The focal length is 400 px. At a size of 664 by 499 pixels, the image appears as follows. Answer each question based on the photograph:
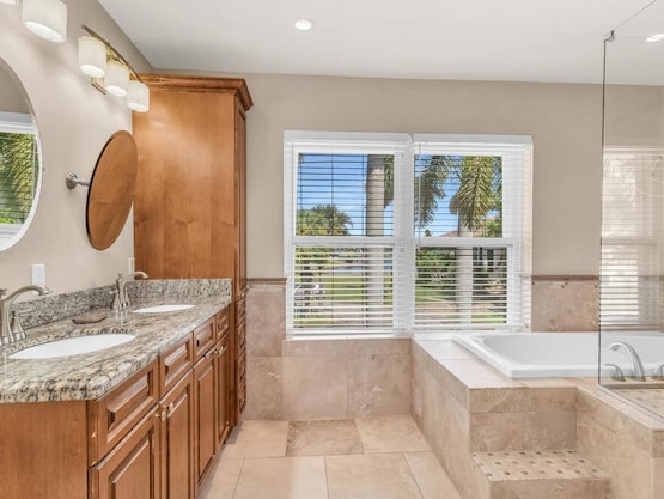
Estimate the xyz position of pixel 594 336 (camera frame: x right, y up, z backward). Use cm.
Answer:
(194, -65, -293)

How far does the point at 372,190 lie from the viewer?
10.1 feet

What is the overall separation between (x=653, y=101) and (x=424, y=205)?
4.88 feet

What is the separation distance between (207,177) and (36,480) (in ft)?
6.25

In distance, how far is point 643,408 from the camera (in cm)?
172

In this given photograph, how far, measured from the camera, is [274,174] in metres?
3.03

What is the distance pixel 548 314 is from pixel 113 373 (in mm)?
3060

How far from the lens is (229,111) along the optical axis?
8.50 feet

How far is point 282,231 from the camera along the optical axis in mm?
3037

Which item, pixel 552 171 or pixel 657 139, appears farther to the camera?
pixel 552 171

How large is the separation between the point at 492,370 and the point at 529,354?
914 millimetres

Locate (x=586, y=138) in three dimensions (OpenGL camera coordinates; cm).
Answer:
(200, 87, -314)

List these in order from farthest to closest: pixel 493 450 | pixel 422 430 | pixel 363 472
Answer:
1. pixel 422 430
2. pixel 363 472
3. pixel 493 450

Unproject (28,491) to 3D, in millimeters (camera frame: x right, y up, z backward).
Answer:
(-737, -587, -992)

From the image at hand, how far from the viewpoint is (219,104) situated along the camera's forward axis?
2.59m

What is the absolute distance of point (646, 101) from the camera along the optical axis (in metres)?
2.30

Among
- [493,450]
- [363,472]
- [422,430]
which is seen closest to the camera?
[493,450]

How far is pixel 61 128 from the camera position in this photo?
1.88 metres

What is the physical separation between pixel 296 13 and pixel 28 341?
6.63 feet

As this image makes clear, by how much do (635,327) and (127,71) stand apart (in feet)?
10.1

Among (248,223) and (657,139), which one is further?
(248,223)

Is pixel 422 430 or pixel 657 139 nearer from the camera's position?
pixel 657 139

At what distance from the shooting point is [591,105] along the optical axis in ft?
10.3
